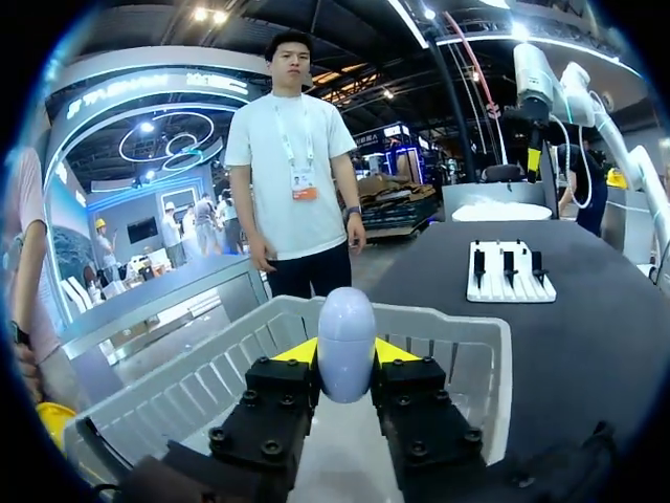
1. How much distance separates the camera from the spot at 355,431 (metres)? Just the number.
0.141
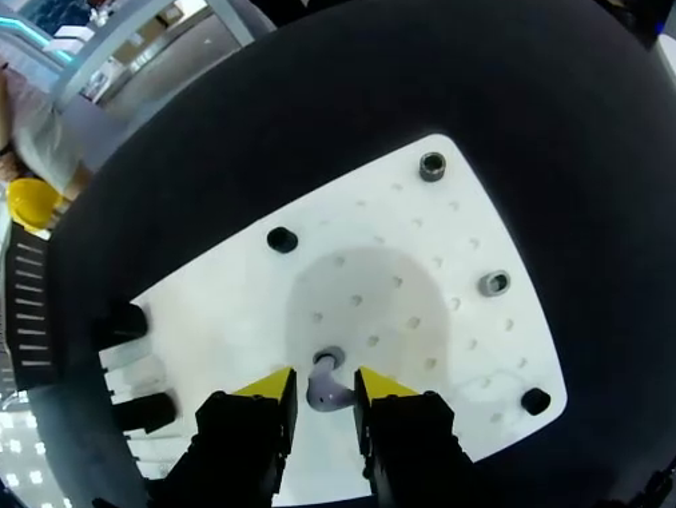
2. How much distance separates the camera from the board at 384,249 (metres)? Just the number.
0.125
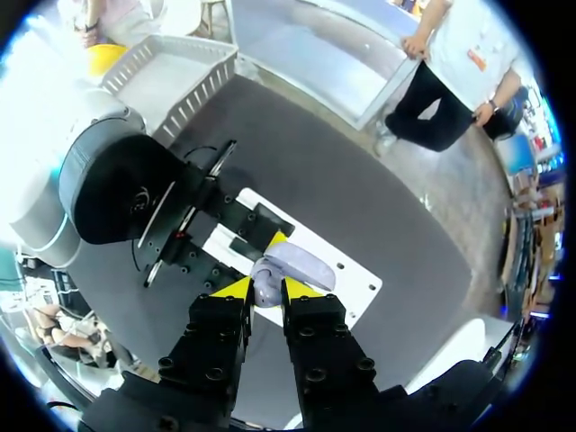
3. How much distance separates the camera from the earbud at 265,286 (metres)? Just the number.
0.107
